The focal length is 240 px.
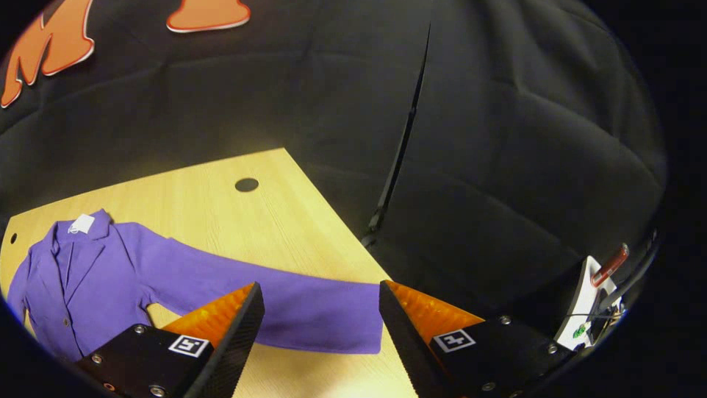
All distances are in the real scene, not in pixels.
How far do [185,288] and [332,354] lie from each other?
22.9 cm

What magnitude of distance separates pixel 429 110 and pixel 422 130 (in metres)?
0.076

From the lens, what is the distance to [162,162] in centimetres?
44.9

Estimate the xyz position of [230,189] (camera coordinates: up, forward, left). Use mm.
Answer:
(22, 472, 269)

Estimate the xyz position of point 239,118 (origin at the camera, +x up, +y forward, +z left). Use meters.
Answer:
(0.216, 0.485, 0.266)

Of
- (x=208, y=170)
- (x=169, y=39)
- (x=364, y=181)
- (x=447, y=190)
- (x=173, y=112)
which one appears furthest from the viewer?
(x=364, y=181)

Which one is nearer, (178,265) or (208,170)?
(178,265)

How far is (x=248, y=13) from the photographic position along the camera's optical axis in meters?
0.280

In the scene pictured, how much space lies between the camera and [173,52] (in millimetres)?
260

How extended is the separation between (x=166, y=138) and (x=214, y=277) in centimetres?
38.6

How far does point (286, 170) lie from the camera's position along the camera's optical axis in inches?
22.50

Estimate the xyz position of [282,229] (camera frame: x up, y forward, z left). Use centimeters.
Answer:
(-6.2, 40.3, 12.4)

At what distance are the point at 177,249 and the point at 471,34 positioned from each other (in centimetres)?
87.0

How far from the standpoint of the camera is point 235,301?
109 millimetres

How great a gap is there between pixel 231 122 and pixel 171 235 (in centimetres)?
32.6

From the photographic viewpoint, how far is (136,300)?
0.664 feet

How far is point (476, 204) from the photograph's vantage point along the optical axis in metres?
0.641

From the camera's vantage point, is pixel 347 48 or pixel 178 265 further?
pixel 347 48

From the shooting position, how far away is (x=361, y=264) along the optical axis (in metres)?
0.367

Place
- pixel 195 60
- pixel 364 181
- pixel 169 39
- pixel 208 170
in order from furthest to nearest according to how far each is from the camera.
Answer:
pixel 364 181
pixel 208 170
pixel 195 60
pixel 169 39

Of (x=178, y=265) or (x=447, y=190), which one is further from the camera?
(x=447, y=190)

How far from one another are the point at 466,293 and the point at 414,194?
1.545 feet

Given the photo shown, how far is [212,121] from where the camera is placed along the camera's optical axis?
448mm
